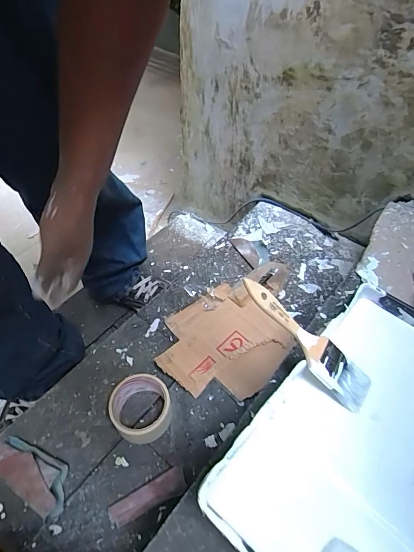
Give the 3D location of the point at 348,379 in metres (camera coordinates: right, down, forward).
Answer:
(0.161, 0.117, 0.399)

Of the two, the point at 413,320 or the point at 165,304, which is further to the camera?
the point at 165,304

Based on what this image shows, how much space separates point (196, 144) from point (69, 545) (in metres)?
0.840

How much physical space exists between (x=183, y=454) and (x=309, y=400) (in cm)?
22.5

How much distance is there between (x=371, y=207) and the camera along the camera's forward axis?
70.3cm

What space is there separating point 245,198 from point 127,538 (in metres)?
0.741

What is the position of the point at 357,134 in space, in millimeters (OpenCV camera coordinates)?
(275, -259, 642)

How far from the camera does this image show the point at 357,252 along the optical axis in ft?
2.486

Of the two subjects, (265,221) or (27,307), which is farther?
(265,221)

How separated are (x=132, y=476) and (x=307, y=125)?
68.1cm

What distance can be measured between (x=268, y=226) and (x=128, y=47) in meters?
0.560

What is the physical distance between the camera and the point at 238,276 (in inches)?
28.91

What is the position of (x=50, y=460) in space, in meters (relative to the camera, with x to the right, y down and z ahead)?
(-0.218, 0.257, 0.490)

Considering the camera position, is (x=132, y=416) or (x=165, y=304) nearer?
(x=132, y=416)

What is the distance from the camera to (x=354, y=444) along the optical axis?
0.382 m

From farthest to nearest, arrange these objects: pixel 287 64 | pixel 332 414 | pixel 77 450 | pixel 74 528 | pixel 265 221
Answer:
pixel 265 221 → pixel 287 64 → pixel 77 450 → pixel 74 528 → pixel 332 414

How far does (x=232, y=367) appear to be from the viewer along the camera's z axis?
59.6 centimetres

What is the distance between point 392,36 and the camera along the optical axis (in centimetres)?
51.6

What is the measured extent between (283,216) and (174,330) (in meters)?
0.402

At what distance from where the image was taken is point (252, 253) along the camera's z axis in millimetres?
756

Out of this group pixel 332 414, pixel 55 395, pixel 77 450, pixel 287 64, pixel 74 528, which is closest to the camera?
pixel 332 414

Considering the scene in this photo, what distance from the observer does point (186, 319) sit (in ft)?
2.150

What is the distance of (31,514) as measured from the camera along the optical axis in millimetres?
471
